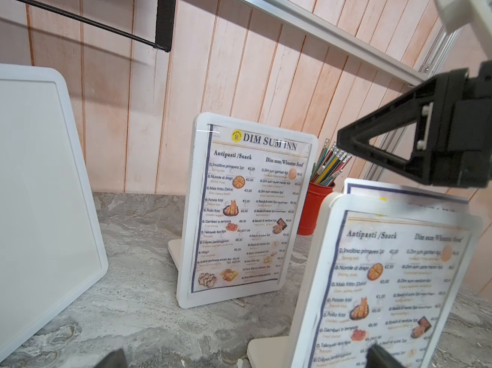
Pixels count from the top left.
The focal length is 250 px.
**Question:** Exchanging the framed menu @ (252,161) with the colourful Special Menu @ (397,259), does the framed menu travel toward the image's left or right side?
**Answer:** right

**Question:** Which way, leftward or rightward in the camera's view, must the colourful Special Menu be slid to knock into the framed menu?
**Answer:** leftward

